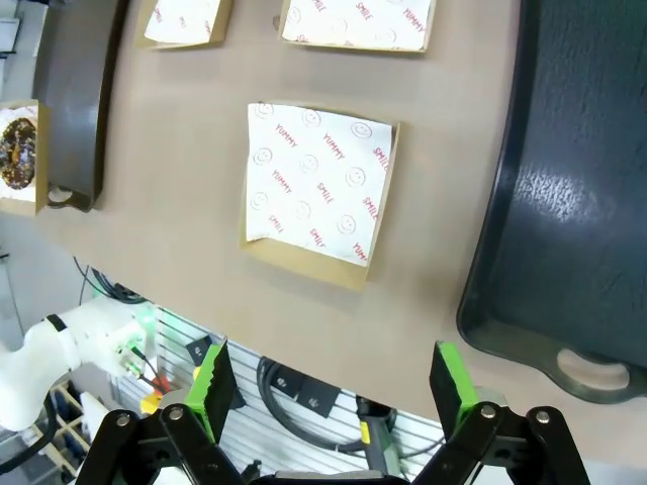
camera to the spot at pixel column 282, row 307 distance pls
Options: 62.5 cm | 105.1 cm | 37.2 cm | 22.2 cm
37.2 cm
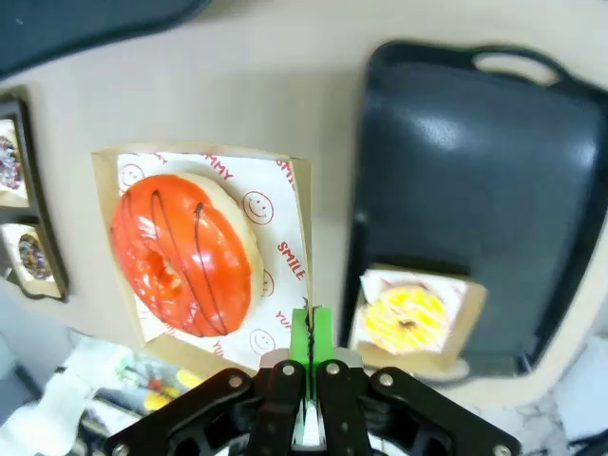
camera to the spot at pixel column 522, row 145 distance pls
Options: 61.5 cm | 28.6 cm
28.6 cm
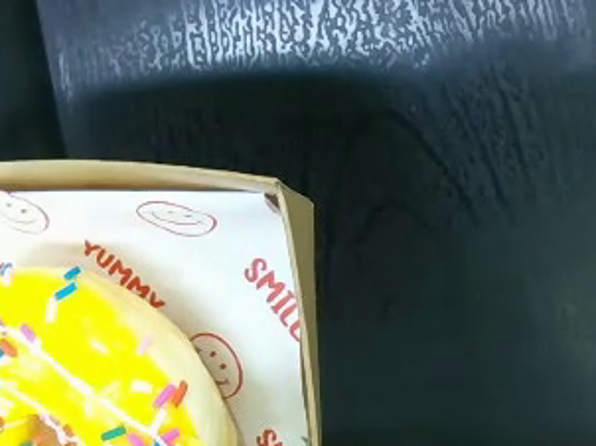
camera to the spot at pixel column 243, row 143 distance pls
Options: 23.9 cm | 13.0 cm
23.9 cm
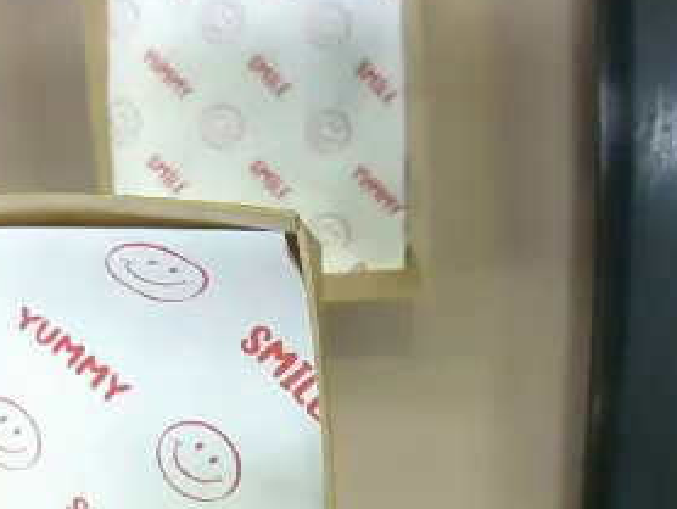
camera to the spot at pixel column 339, row 252 distance pls
Options: 54.2 cm | 36.9 cm
36.9 cm
